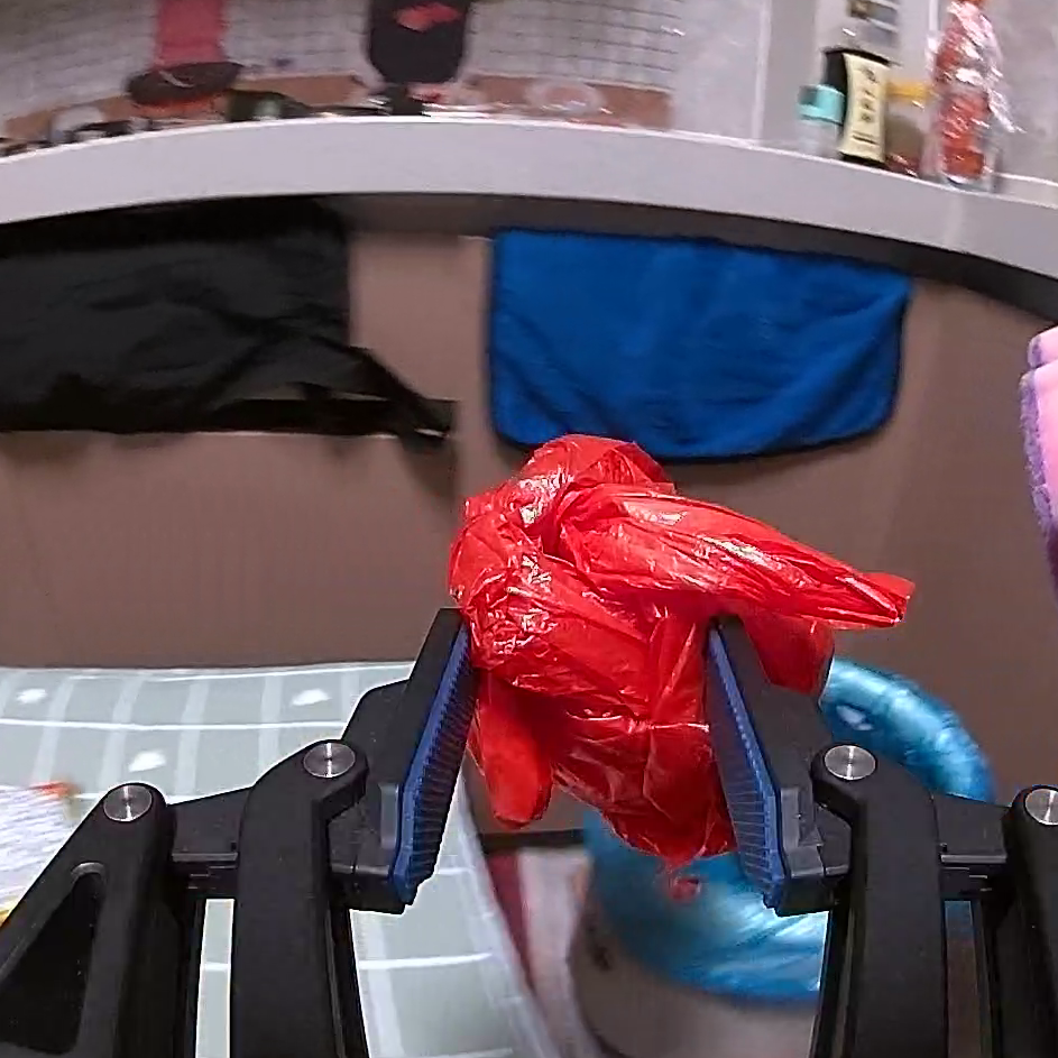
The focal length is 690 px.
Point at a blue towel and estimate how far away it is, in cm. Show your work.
Pixel: (697, 365)
Endpoints: (686, 461), (703, 241)
Size in pixels = √((703 − 686)² + (461 − 241)²) = 221 px
Physical size ≈ 17.5 cm
Depth = focal length × physical size / size in pixels = 690 × 17.5 / 221 = 54.6 cm
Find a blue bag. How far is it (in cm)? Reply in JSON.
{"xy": [909, 735], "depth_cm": 39.3}
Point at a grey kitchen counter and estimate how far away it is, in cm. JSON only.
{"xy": [474, 173], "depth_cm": 43.8}
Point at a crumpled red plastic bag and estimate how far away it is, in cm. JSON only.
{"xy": [640, 588], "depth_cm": 11.1}
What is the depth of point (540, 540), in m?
0.12
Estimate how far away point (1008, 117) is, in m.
0.61
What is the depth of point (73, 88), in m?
0.79
